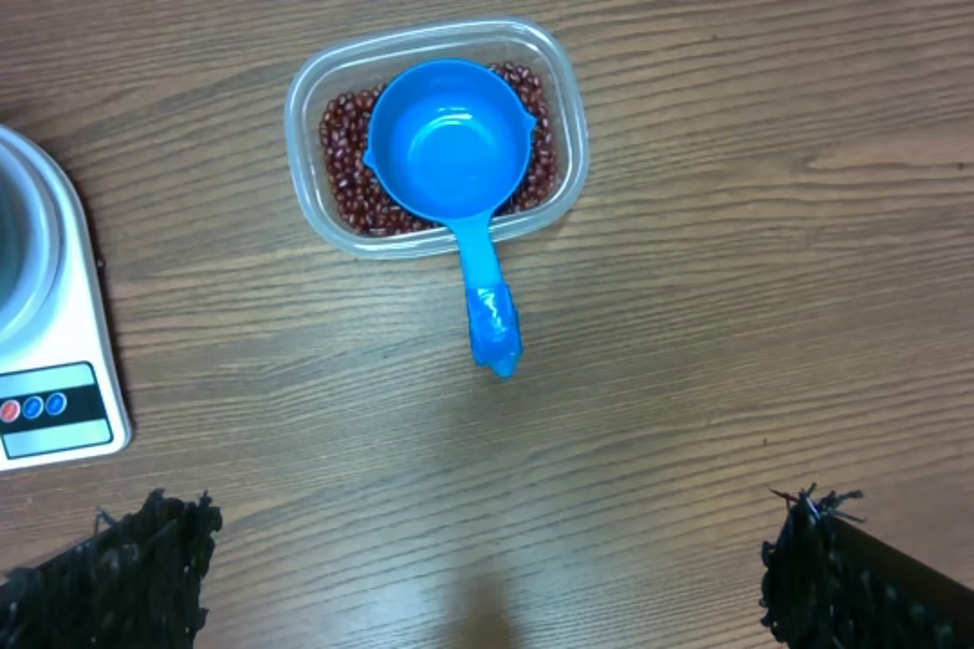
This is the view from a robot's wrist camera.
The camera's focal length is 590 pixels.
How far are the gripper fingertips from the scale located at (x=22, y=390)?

approximately 15.7 inches

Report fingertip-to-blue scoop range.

approximately 11.8 inches

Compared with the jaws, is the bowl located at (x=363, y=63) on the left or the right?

left

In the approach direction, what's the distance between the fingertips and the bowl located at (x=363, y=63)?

approximately 10.9 inches

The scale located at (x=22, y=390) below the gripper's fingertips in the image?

no

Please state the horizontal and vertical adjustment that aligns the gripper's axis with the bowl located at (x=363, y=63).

2.9 inches to the left, 2.6 inches up

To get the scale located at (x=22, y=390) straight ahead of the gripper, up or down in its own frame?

down

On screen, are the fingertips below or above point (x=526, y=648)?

above

